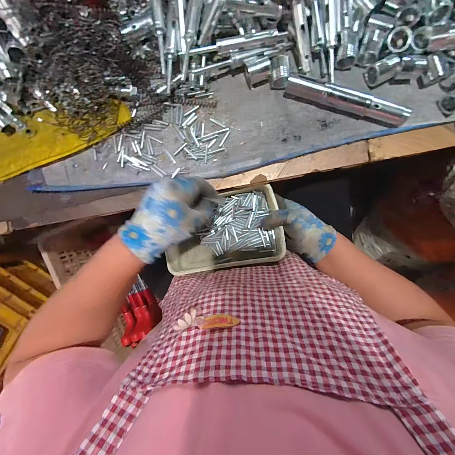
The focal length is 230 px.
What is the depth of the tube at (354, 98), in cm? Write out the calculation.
Opposite edges: (286, 84), (407, 119)
Physical size: about 18.9 cm
Apparent size = sqrt((407 - 286)^2 + (119 - 84)^2) = 126 px
Depth = focal length * physical size / apparent size = 230 * 18.9 / 126 = 34.5 cm
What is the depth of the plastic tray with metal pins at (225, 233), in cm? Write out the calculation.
Opposite edges: (165, 253), (284, 233)
Physical size: about 21.6 cm
Apparent size = sqrt((284 - 165)^2 + (253 - 233)^2) = 121 px
Depth = focal length * physical size / apparent size = 230 * 21.6 / 121 = 41.1 cm
